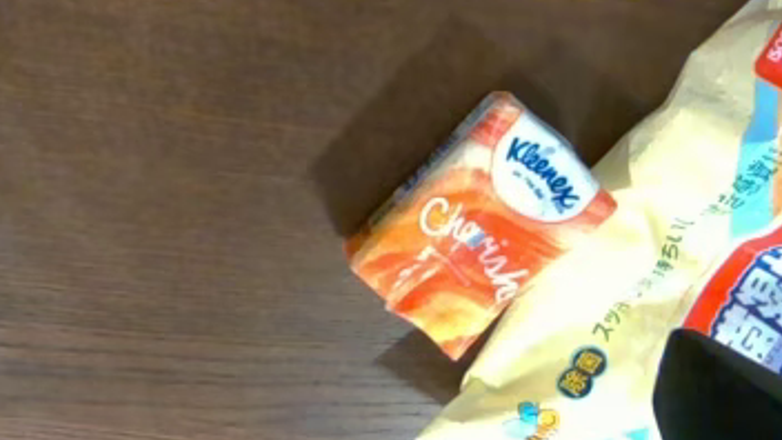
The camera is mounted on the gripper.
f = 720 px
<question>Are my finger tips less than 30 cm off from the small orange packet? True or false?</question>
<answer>True</answer>
